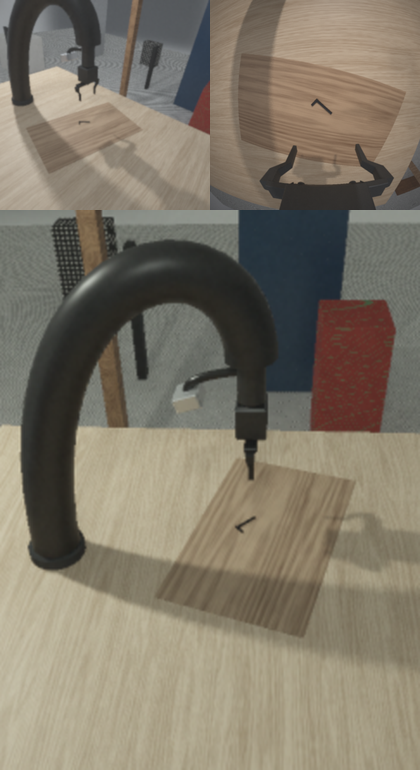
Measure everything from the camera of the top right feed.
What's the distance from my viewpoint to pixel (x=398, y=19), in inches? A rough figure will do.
roughly 7 inches
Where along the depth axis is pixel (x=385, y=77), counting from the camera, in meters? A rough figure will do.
roughly 0.21 meters
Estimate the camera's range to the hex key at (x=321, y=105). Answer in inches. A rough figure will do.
roughly 9 inches
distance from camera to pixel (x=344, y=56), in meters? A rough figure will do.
roughly 0.21 meters
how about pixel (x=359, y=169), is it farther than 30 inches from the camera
no
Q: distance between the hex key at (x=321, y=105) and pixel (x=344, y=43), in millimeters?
roughly 128 millimeters
